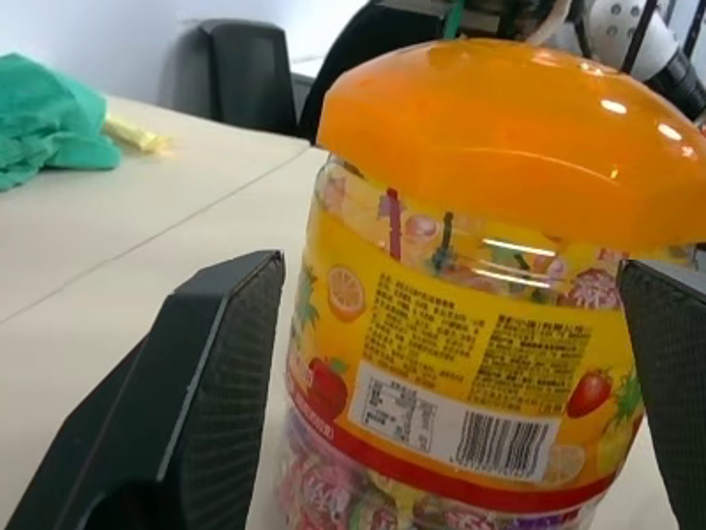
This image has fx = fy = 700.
[request] I'd like the distance from the camera to the spot at pixel (549, 122). (Unit: cm)
[reply] 17.1 centimetres
[request] Identify the one closer to the camera: the spot at pixel (555, 421) or the spot at pixel (274, 304).
[reply] The spot at pixel (274, 304)
[request] Give me the depth of the spot at pixel (422, 311). (Unit: cm)
[reply] 18.3 centimetres
[request] Distance of the spot at pixel (408, 156) relative to the spot at pixel (431, 401)? (Unit: cm)
[reply] 6.7 centimetres
[request] I want to know how far the spot at pixel (516, 281) is from the camera. (Unit: cm)
[reply] 17.4 centimetres
[request] What is the direct line distance between the spot at pixel (555, 421) and the spot at pixel (549, 122)? (Unit: cm)
[reply] 8.1 centimetres
[request] distance from camera to the spot at pixel (431, 401)? (Unit: cm)
[reply] 19.1 centimetres
